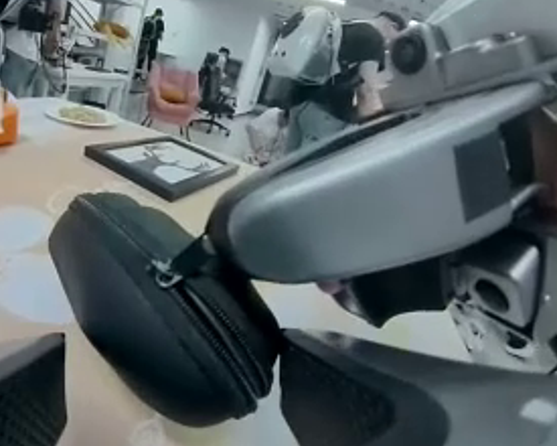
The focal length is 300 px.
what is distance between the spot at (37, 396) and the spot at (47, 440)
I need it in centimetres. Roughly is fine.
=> 2 centimeters
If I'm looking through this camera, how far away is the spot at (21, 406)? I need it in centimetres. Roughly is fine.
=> 5 centimeters
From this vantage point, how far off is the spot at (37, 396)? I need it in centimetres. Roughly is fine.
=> 6 centimeters
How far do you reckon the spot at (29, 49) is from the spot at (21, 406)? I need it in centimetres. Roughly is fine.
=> 139 centimeters
